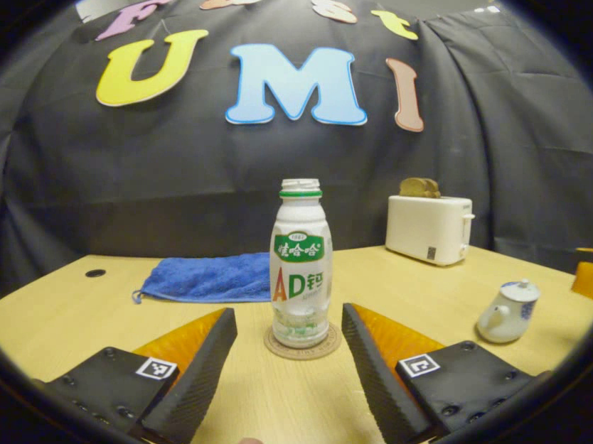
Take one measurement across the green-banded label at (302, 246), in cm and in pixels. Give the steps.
Actual span ~ 4.3 cm
Edges: (274, 246), (323, 246)
Span in pixels = 323 - 274 = 49 px
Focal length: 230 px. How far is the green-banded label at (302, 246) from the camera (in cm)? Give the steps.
Distance from the camera = focal length * actual span / span in pixels = 230 * 4.3 / 49 = 20.2 cm
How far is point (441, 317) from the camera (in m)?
0.236
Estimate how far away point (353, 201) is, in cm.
58.6
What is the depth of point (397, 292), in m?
0.342
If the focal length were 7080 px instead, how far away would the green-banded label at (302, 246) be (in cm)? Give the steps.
Distance from the camera = focal length * actual span / span in pixels = 7080 * 4.3 / 49 = 621.3 cm
